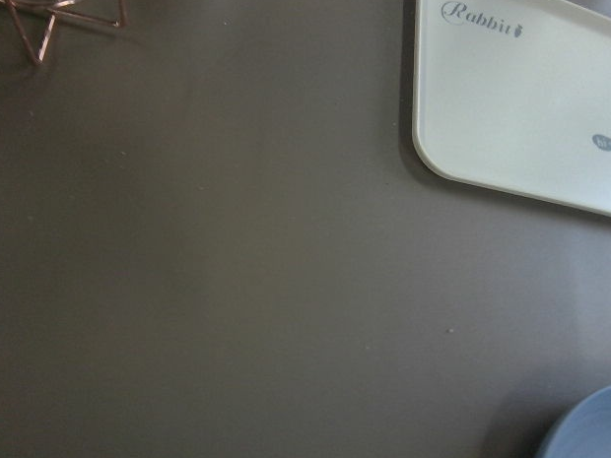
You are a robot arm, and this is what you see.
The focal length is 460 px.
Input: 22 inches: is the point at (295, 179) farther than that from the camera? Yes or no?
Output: no
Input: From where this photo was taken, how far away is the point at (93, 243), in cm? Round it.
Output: about 28 centimeters
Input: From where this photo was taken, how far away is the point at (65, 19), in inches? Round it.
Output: about 12 inches
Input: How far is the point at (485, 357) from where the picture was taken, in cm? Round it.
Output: about 33 centimeters
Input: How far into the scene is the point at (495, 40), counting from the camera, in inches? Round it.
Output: about 17 inches
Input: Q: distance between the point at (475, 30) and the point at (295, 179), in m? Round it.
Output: about 0.24 meters
